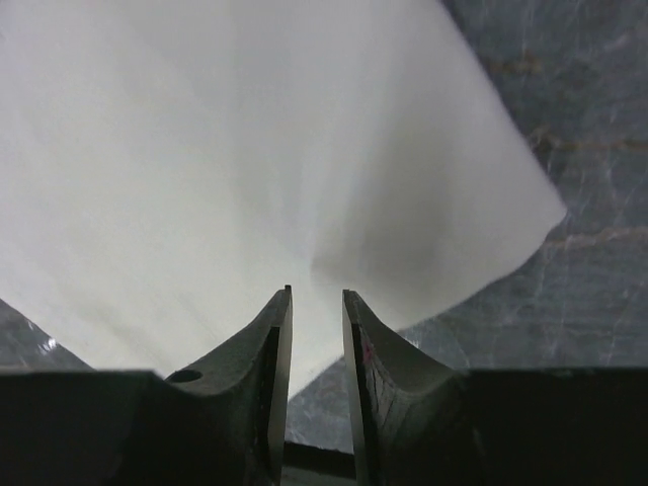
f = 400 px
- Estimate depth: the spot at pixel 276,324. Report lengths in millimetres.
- The spot at pixel 276,324 sits about 108mm away.
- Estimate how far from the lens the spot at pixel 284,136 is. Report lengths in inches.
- I'd estimate 6.2in.
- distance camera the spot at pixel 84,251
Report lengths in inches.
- Approximately 7.8in.
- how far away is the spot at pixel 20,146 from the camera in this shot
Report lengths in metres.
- It's about 0.179m away.
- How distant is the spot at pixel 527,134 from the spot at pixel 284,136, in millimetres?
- I get 90mm.
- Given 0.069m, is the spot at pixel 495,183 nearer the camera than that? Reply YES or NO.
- NO
